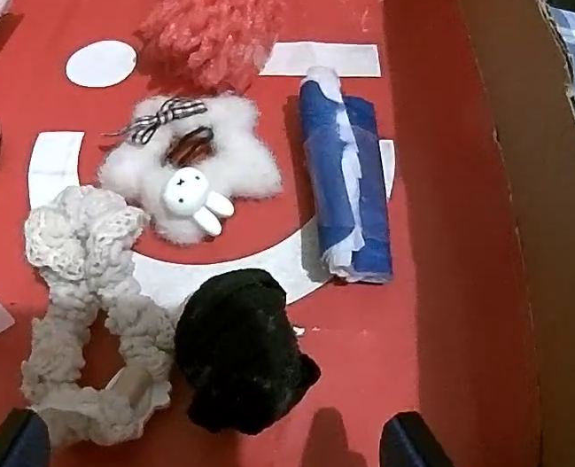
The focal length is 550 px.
<question>Please tell me the depth of the blue roll at pixel (347, 175) as seen from the camera. Use cm. Leave out the unit.</question>
<answer>17.0</answer>
<question>If I'm looking through this camera, how far away is the white bunny fluff at pixel (188, 164), in cm? Leave out the unit.</question>
<answer>18.3</answer>
<question>nearer the camera? point (7, 72) or the open cardboard box at pixel (524, 154)</question>
<answer>open cardboard box at pixel (524, 154)</answer>
<question>Guess how far point (499, 102) is from the lens. Use cm. Leave out the unit.</question>
<answer>16.2</answer>
<question>What's the camera's distance to point (383, 18), in cm? Leave out the unit.</question>
<answer>23.9</answer>
<question>Going by depth from the camera, is the cream scrunchie at pixel (92, 323) the nearer one relative to the black scrunchie at pixel (237, 354)? Yes or no?</question>
<answer>no</answer>
<question>How much is the distance from the black scrunchie at pixel (237, 354) to the open cardboard box at pixel (524, 154), in cm? Leave out the unit.</question>
<answer>9.5</answer>
<question>Report the depth value at point (260, 132). Use cm. Leave out the unit.</question>
<answer>20.4</answer>
